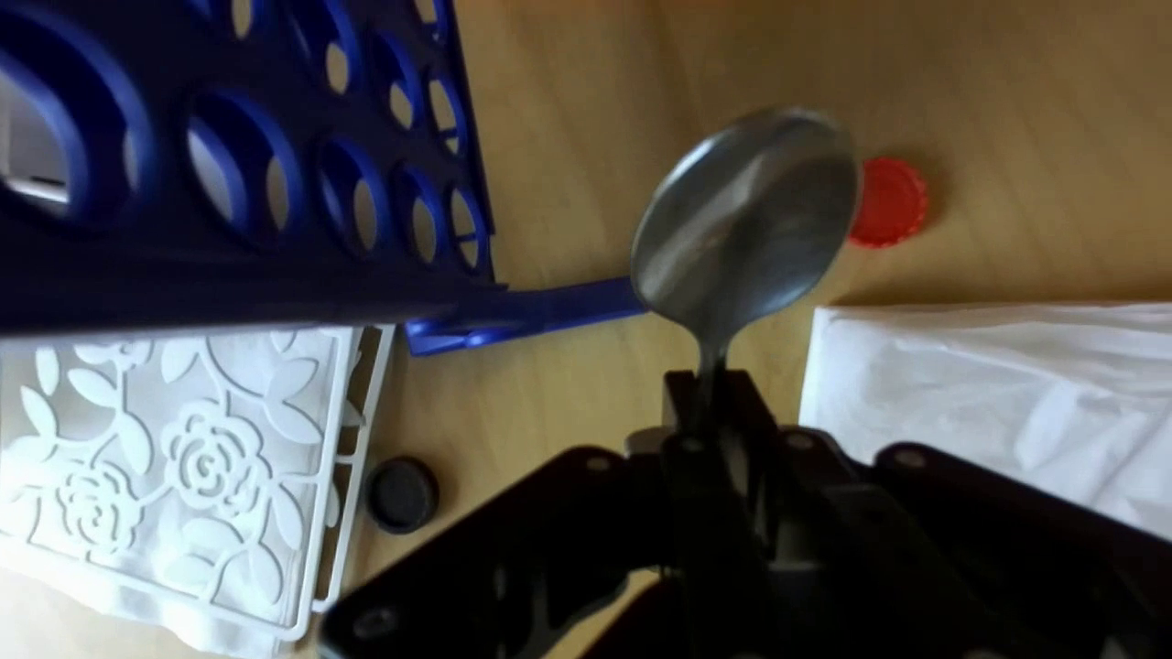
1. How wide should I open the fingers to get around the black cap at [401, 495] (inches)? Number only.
1.3
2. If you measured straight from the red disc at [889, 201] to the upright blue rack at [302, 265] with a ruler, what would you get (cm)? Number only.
20.4
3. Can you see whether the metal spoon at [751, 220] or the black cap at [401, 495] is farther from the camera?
black cap
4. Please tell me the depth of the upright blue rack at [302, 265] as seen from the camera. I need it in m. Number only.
0.120
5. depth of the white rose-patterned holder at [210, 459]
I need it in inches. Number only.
10.4
